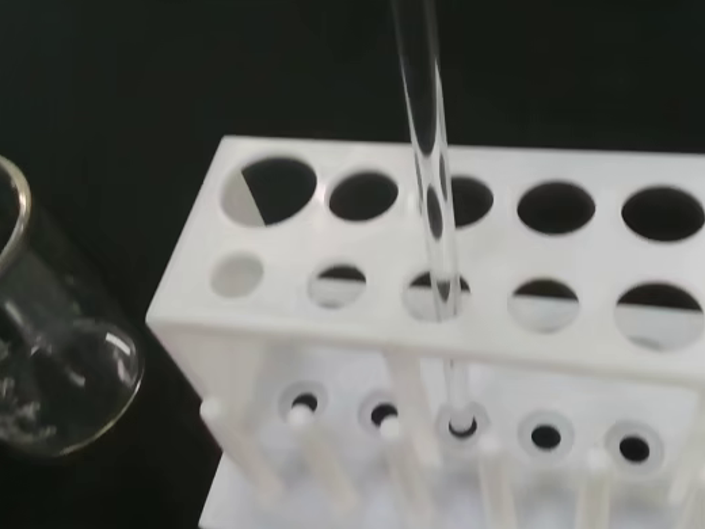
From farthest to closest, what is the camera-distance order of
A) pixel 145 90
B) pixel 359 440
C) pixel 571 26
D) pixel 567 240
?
pixel 145 90 > pixel 571 26 > pixel 359 440 > pixel 567 240

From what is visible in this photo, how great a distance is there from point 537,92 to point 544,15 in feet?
0.178

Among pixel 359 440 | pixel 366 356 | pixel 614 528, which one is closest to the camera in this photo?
pixel 614 528

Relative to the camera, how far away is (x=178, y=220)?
37.6 cm

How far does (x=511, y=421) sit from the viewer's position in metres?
0.286

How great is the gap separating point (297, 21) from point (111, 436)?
0.240 metres

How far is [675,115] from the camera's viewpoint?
35.7 centimetres

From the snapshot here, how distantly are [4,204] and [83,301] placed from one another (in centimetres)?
4.2

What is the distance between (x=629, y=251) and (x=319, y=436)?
10.5cm

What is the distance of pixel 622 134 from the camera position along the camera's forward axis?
357 millimetres

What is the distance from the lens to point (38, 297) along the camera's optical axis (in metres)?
0.267

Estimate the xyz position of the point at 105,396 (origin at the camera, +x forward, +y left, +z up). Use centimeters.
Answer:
(31.2, 9.1, -4.9)

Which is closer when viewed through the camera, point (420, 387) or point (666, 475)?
point (420, 387)

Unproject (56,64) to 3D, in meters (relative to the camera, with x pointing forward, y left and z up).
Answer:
(0.460, 0.161, 0.109)

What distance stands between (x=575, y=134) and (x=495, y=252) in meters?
0.158

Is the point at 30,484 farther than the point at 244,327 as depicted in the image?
Yes

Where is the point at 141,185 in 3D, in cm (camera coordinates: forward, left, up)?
(39.4, 9.9, 3.7)

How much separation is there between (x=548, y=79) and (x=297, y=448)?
0.210 m

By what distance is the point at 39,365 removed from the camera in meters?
0.280

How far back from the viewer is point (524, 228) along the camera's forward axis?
0.749ft

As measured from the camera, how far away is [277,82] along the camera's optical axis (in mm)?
419

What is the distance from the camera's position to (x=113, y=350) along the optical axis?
0.314m

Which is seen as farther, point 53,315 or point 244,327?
point 53,315
